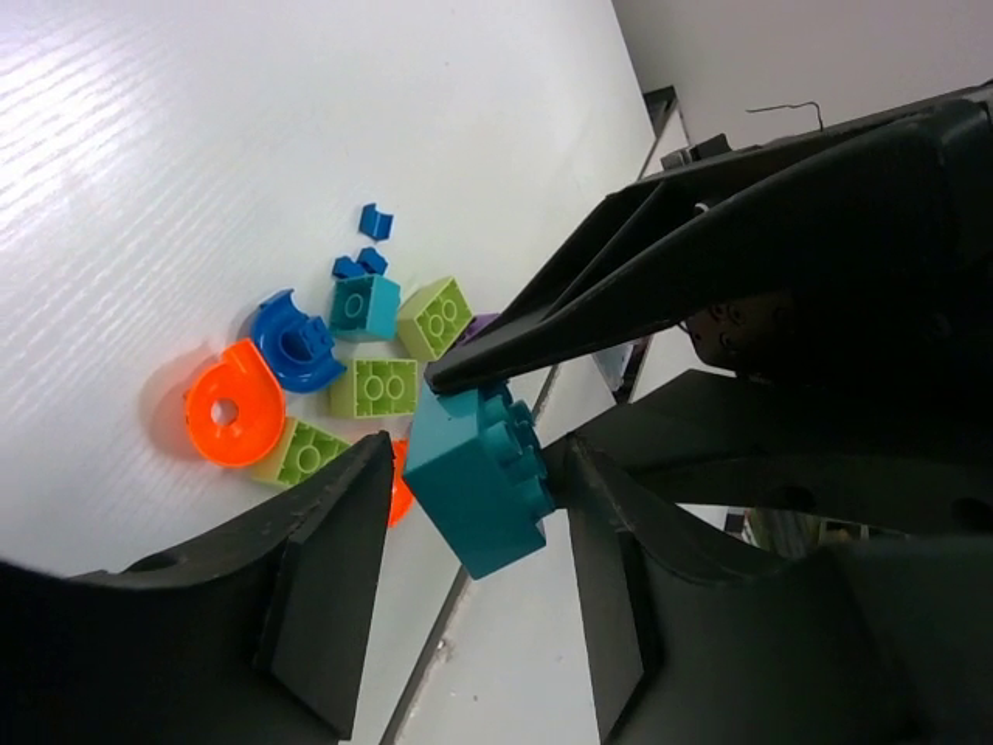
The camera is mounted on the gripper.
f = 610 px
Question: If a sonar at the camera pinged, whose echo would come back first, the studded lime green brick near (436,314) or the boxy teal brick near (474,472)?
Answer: the boxy teal brick

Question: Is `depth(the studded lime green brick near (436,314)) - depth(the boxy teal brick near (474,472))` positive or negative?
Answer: positive

